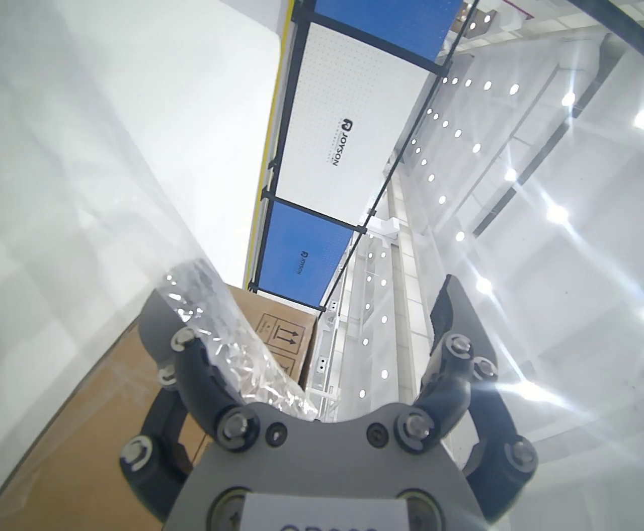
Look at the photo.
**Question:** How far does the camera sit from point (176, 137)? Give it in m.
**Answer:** roughly 0.190 metres

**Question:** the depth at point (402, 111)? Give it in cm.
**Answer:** roughly 187.9 centimetres

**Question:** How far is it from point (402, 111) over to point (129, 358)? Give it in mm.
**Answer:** roughly 2265 millimetres

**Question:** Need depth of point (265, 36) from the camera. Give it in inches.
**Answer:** roughly 10.3 inches

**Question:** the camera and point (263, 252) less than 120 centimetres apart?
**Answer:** no

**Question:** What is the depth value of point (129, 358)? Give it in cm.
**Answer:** roughly 20.8 centimetres

